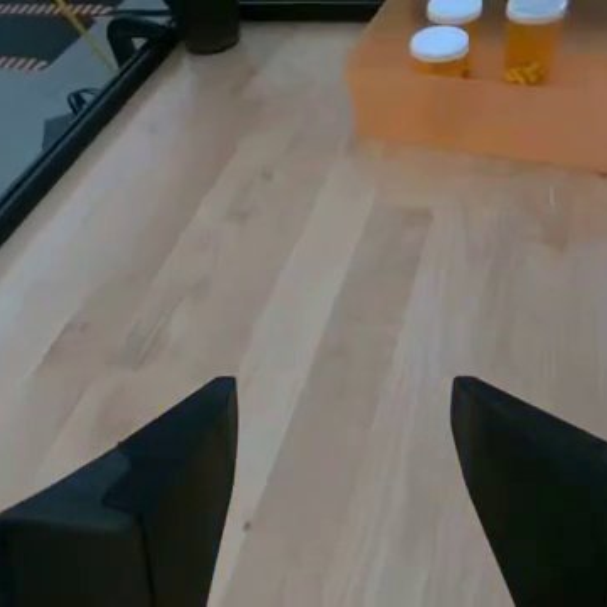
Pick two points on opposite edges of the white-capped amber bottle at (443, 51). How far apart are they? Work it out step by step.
Physical span: about 4.4 cm
Edges: (410, 51), (467, 51)
Span in pixels = 467 - 410 = 57 px
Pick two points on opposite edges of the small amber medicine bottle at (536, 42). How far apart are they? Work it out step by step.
Physical span: about 4.1 cm
Edges: (507, 41), (557, 43)
Span in pixels = sqrt((557 - 507)^2 + (43 - 41)^2) = 50 px
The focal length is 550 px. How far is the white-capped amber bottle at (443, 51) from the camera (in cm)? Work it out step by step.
Distance = focal length * physical span / span in pixels = 550 * 4.4 / 57 = 42.5 cm
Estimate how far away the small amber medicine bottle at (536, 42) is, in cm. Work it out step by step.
Distance = focal length * physical span / span in pixels = 550 * 4.1 / 50 = 45.1 cm
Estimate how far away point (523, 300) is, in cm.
34.9
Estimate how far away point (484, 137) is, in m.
0.422
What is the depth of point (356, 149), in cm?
46.9
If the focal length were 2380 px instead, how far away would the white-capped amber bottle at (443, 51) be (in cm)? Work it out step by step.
Distance = focal length * physical span / span in pixels = 2380 * 4.4 / 57 = 183.7 cm
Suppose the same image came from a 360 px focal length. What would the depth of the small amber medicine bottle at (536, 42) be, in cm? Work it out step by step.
Distance = focal length * physical span / span in pixels = 360 * 4.1 / 50 = 29.5 cm
